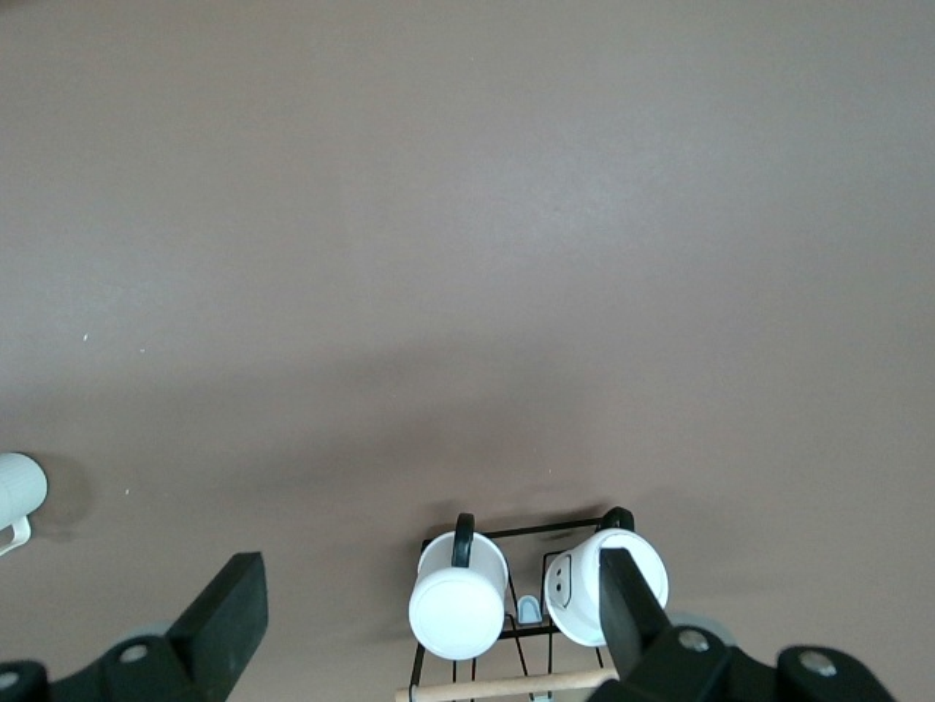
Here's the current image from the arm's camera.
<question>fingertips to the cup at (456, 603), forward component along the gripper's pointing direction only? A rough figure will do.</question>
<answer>33 centimetres.</answer>
